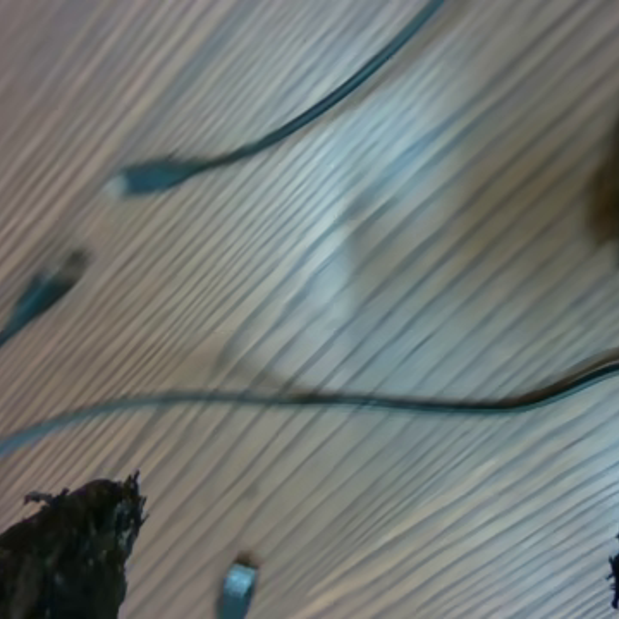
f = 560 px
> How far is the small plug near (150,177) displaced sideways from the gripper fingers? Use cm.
9.8 to the left
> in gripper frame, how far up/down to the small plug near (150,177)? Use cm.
2.4 up
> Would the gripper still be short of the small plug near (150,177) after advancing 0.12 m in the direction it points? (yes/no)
yes
